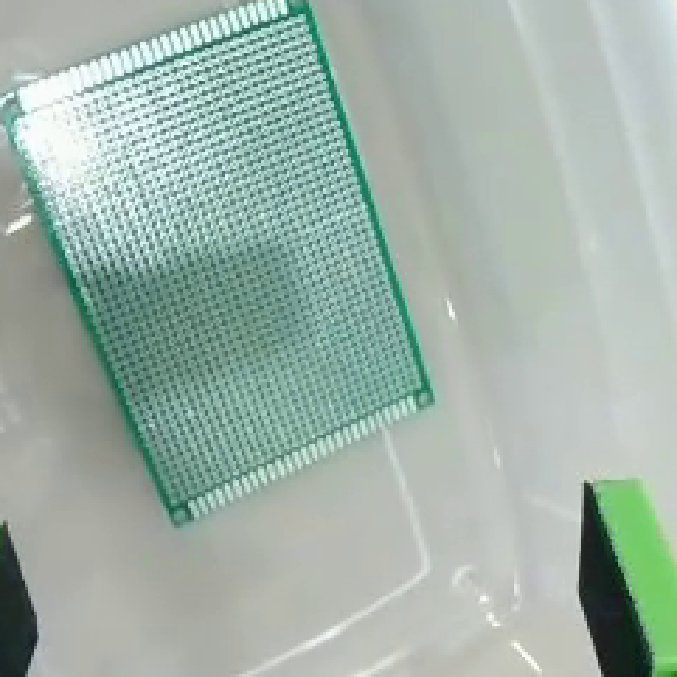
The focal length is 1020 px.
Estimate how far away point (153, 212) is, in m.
0.24
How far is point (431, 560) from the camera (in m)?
0.29
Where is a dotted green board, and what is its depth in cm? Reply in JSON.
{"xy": [195, 172], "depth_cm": 23.7}
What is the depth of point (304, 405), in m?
0.26
